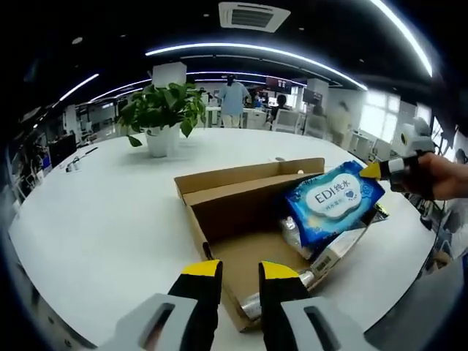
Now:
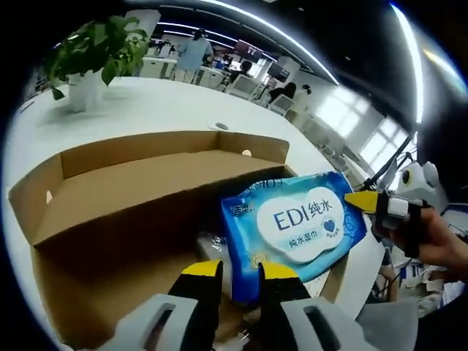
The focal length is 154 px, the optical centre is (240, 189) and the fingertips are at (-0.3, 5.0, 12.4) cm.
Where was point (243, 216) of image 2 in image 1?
[299, 201]
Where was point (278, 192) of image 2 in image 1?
[315, 184]
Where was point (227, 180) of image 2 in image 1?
[285, 183]
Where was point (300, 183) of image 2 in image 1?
[327, 175]
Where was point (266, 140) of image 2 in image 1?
[310, 161]
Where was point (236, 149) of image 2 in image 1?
[293, 171]
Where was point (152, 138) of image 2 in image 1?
[238, 169]
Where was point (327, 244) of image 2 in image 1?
[350, 205]
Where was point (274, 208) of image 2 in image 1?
[314, 192]
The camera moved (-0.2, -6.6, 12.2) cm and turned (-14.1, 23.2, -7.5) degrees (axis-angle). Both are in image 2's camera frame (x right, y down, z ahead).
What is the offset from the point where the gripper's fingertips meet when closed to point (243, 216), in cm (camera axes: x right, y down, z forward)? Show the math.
Match in image 1: (299, 201)
Lens distortion: small
Without the rotation = (299, 201) rotated by (14.1, -23.2, 7.5) degrees = (235, 166)
Shift in y = 166 - 216 = -50 px
Pixels from centre = 166 - 189 = -23 px
Depth = (focal length × move down - pixels from centre × move ahead) / shift = (154 × (-6.6) - (-23) × 12.2) / (-50) = (-1016.4 - (-280.6)) / (-50) = -735.8 / (-50) = 14.7 cm
Right of the camera = (x - centre x) × depth / focal length = (243 - 240) × 14.7 / 154 = 0.3 cm
Down from the camera = (y - centre y) × depth / focal length = (216 - 189) × 14.7 / 154 = 2.6 cm
Offset = (right, down, depth) - fingertips = (0.3, 2.6, 14.7) - (-0.3, 5.0, 12.4) = (0.6, -2.4, 2.3) cm
If I closed now, would that point be between the fingertips? no
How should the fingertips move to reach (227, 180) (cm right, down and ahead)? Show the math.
Match in image 1: (285, 183)
Lens distortion: small
Without the rotation = (285, 183) rotated by (14.1, -23.2, 7.5) degrees = (225, 146)
Shift in y = 146 - 180 = -34 px
Pixels from centre = 146 - 189 = -43 px
Depth = (focal length × move down - pixels from centre × move ahead) / shift = (154 × (-6.6) - (-43) × 12.2) / (-34) = (-1016.4 - (-524.6)) / (-34) = -491.8 / (-34) = 14.5 cm
Right of the camera = (x - centre x) × depth / focal length = (227 - 240) × 14.5 / 154 = -1.2 cm
Down from the camera = (y - centre y) × depth / focal length = (180 - 189) × 14.5 / 154 = -0.8 cm
Offset = (right, down, depth) - fingertips = (-1.2, -0.8, 14.5) - (-0.3, 5.0, 12.4) = (-0.9, -5.8, 2.1) cm
If I closed now, would that point be between the fingertips? no
